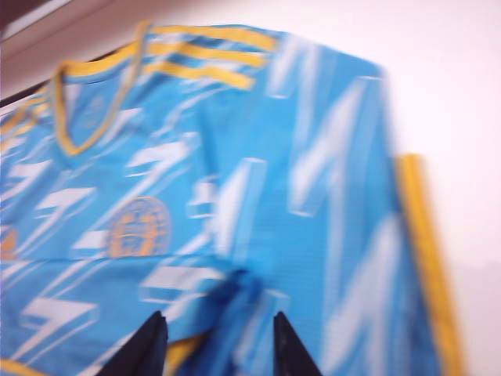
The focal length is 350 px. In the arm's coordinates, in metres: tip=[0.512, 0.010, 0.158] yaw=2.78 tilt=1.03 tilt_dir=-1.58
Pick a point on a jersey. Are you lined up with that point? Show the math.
Jersey: at (223, 150)
Spot straight below the gripper: (348, 331)
Error right in the image: about -0.085 m
Error up in the image: about 0.125 m
Image right, in the arm's axes = (cos(yaw), sin(yaw)) = (cos(2.78), sin(2.78)) = (-0.935, 0.354)
Image up, in the arm's axes = (-sin(yaw), cos(yaw)) = (-0.354, -0.935)
Move = error right * image right + error up * image up = -0.085 * (-0.935, 0.354) + 0.125 * (-0.354, -0.935) = (0.035, -0.147) m
Target = tip + move = (0.512, 0.010) + (0.035, -0.147) = (0.547, -0.137) m
Length of the move = sqrt(0.035^2 + (-0.147)^2) = 0.151 m
Lined up (within 0.02 m)? 0.151 >= 0.02, so no
